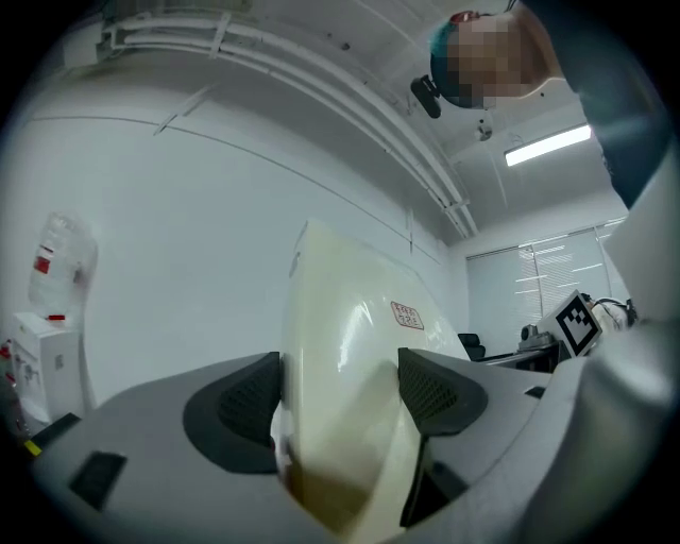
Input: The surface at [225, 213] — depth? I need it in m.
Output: about 0.761 m
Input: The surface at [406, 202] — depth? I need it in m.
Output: about 1.979 m
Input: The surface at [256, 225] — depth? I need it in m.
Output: about 0.857 m
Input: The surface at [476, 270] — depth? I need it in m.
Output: about 2.129 m
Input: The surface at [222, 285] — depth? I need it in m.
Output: about 0.711 m
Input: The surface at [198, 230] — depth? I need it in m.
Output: about 0.668 m
